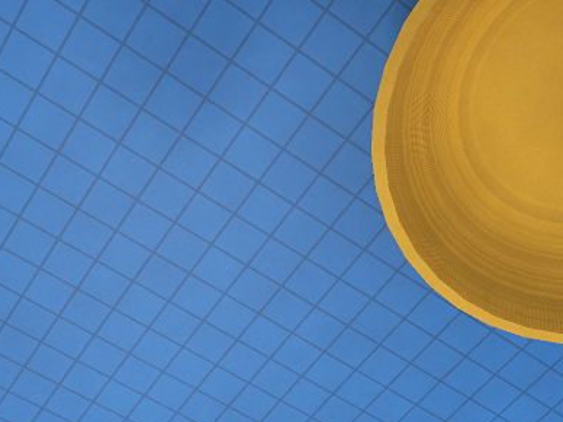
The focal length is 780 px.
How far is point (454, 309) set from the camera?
0.232 meters

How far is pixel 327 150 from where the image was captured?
0.690ft

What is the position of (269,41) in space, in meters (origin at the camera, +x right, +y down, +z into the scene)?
(-0.003, -0.043, 0.198)

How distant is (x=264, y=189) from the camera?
217mm

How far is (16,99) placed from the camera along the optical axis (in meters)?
0.209

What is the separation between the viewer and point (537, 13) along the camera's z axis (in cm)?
18.6

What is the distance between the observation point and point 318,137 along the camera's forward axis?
209mm

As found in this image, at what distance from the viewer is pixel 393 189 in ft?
0.604

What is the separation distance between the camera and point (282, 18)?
0.639ft

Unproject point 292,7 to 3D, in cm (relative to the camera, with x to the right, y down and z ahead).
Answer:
(0.3, -5.0, 19.3)

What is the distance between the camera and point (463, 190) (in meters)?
0.203
